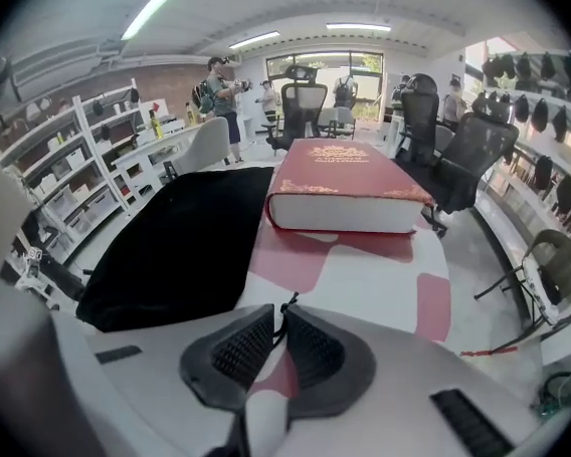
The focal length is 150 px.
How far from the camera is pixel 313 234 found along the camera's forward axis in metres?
0.167

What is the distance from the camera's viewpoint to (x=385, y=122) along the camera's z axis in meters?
3.246

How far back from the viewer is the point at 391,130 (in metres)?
1.810

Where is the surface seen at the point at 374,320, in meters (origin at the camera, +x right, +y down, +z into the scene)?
(0.067, 0.069, 0.094)

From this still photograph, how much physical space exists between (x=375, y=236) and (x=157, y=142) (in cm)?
120.5

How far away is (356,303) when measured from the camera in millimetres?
106

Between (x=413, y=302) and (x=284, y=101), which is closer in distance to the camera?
(x=413, y=302)

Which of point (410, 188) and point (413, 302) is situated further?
point (410, 188)

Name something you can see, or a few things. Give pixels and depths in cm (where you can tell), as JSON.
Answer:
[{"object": "bag", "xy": [178, 242]}, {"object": "book", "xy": [343, 182], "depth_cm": 15.4}]

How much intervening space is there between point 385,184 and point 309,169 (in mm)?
93

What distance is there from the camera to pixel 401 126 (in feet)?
4.618

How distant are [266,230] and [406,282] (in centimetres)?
15.6

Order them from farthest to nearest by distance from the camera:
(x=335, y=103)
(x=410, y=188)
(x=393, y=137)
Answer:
1. (x=335, y=103)
2. (x=393, y=137)
3. (x=410, y=188)

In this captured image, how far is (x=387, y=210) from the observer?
0.136 meters

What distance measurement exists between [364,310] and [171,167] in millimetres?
1168

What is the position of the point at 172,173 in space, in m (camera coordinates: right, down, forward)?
(-0.764, -0.380, 0.854)

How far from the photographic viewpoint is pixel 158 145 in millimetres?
727

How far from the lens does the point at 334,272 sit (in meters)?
0.129
